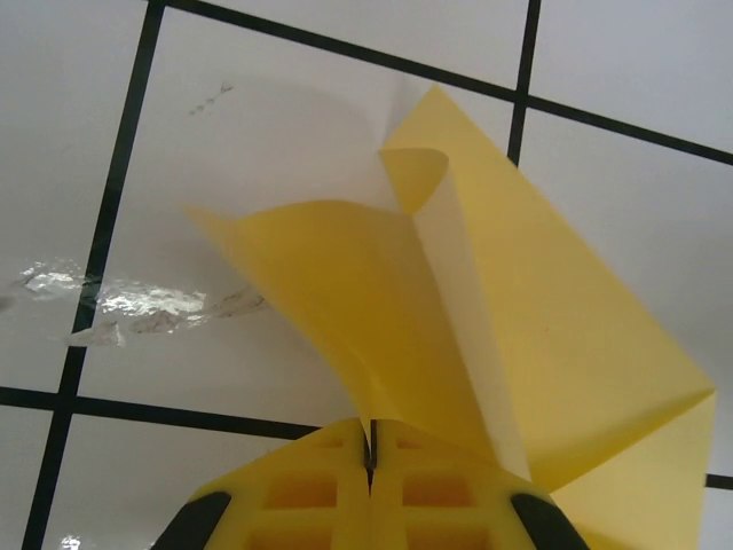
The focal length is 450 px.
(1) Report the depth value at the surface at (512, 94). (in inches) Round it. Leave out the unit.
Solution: 5
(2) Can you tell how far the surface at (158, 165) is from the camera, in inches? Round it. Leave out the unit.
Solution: 4
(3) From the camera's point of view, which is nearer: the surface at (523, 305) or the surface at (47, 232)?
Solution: surface at (47, 232)
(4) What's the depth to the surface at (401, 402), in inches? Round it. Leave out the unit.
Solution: 5
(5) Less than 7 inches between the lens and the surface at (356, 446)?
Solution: Yes
